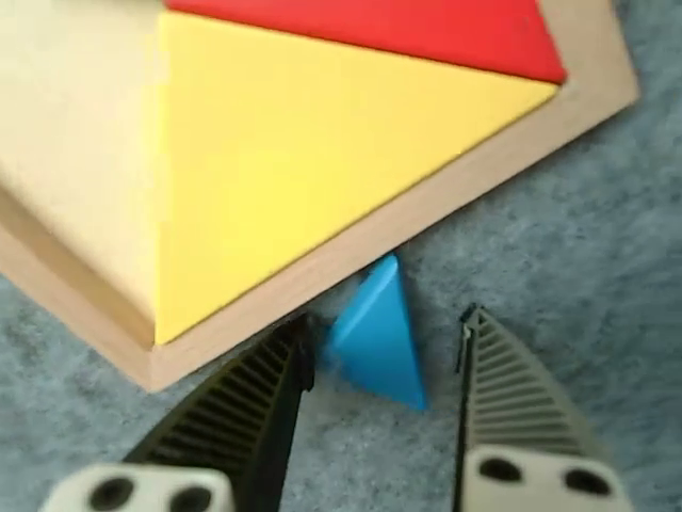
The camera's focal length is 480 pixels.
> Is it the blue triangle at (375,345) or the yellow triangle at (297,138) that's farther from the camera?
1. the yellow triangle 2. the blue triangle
2.
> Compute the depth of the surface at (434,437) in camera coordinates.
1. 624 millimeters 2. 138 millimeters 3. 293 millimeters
2.
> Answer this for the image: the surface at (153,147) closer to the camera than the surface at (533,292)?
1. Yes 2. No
1.
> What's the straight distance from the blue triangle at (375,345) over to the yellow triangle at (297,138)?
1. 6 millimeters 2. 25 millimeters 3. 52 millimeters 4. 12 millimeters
3.
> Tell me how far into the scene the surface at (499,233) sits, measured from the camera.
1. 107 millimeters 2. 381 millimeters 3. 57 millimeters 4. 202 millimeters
1.
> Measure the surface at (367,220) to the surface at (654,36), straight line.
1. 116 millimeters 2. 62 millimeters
2.
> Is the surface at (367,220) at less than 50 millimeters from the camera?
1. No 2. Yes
1.
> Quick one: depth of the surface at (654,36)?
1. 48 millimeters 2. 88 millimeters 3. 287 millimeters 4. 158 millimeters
2.
